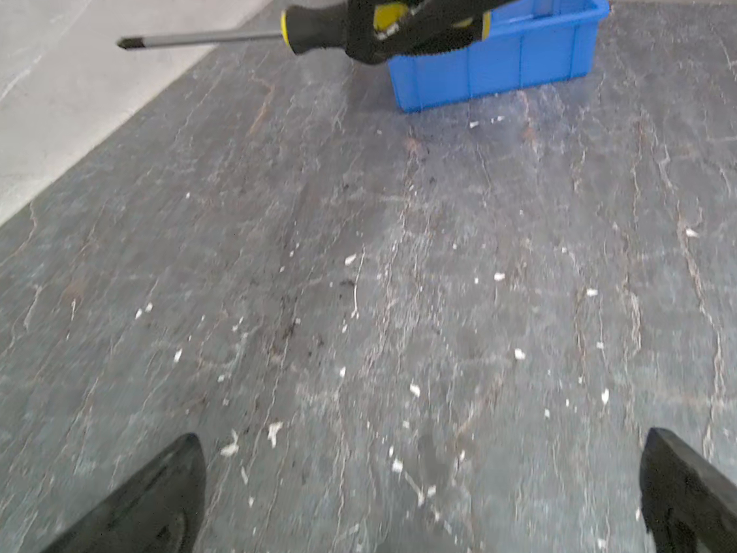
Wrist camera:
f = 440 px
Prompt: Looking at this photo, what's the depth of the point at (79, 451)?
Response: 29.2 cm.

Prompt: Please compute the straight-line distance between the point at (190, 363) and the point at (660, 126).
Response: 38.3 cm.

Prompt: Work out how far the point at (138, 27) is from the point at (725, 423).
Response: 66.4 cm.

